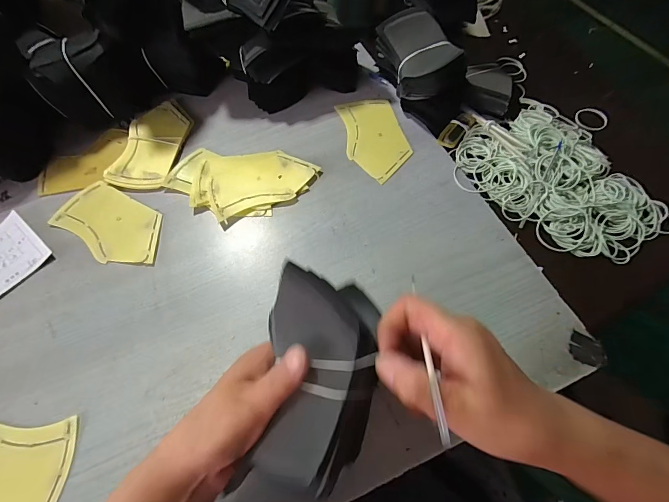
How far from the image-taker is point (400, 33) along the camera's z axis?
0.464 m

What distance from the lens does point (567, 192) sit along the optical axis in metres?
0.411

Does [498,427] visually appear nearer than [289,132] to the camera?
Yes

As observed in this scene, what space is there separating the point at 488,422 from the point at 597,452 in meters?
0.072

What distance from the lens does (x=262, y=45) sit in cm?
44.3

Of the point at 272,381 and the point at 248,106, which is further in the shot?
the point at 248,106

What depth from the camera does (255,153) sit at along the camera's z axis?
0.463 m

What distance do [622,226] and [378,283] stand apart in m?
0.286

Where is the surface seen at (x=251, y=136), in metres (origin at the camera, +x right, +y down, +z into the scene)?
(-0.114, -0.156, 0.476)

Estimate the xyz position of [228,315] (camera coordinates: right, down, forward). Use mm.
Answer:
(-110, 67, 360)

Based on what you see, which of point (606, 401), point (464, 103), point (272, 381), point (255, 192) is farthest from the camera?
point (606, 401)

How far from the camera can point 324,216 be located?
414mm

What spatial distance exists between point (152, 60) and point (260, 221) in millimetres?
288

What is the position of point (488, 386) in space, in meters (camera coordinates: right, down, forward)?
(0.089, 0.078, 0.200)

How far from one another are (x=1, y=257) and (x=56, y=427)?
217 millimetres

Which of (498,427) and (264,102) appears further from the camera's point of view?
(264,102)

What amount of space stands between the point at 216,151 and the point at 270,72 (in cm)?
12.8

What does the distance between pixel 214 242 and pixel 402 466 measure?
0.967ft

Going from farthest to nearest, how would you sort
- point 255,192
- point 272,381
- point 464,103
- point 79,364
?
1. point 464,103
2. point 255,192
3. point 79,364
4. point 272,381

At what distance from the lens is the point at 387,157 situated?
450 mm

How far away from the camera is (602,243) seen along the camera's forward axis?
15.06 inches

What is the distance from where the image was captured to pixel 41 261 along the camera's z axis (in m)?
0.392

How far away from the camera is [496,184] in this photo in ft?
1.394
